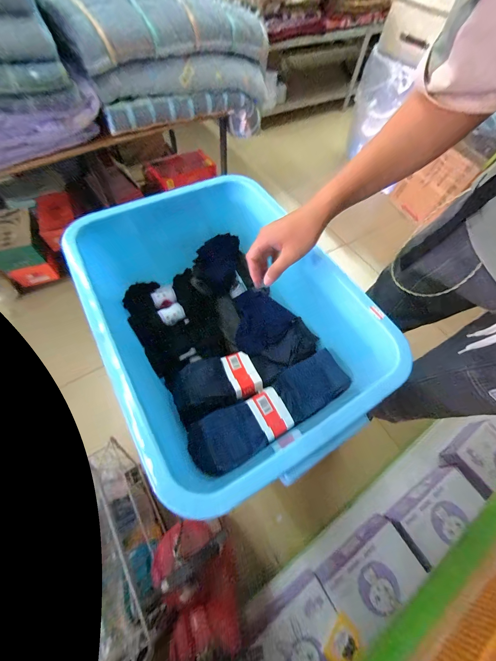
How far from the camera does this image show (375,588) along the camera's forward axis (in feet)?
1.99

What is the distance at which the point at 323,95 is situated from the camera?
204.2 centimetres

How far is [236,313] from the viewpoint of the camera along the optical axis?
580 mm

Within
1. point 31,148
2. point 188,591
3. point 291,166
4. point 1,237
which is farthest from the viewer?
point 291,166

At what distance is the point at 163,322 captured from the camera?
550mm

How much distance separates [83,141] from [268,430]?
1.08 m

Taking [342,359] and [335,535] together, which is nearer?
[342,359]

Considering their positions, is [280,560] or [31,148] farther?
[280,560]

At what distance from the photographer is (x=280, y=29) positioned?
150.1 centimetres

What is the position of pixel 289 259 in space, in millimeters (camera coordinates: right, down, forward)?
(60, -103, 363)

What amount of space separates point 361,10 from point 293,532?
10.175 ft

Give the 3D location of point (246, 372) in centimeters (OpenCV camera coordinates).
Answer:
(-0.4, 8.5, 50.9)

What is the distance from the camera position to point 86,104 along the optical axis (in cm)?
77.1

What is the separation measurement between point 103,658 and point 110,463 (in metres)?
0.35

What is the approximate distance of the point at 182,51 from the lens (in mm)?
806

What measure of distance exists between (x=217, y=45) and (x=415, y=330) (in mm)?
1121

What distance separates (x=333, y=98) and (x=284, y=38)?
752 mm

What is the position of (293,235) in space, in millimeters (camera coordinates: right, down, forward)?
(63, -131, 347)

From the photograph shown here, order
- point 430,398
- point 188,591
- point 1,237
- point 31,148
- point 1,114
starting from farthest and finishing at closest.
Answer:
point 1,237 → point 31,148 → point 1,114 → point 430,398 → point 188,591

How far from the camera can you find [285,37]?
154.2 centimetres

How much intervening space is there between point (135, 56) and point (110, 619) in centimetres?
141.3

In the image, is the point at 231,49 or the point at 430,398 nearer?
the point at 430,398

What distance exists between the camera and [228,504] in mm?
249
